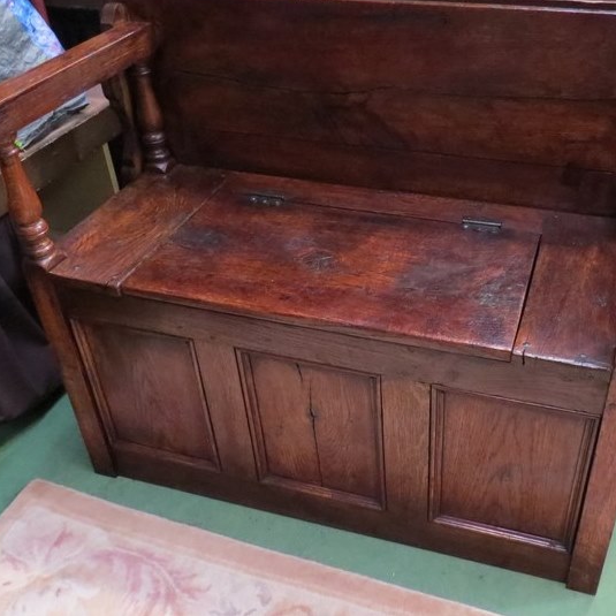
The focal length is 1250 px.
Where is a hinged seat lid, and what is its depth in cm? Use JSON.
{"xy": [345, 266], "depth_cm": 203.9}
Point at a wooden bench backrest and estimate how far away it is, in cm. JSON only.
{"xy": [405, 94], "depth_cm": 210.9}
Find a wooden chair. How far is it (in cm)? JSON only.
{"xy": [378, 258], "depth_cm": 205.5}
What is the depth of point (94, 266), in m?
2.07
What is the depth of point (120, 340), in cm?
214.0
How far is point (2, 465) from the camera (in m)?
2.40
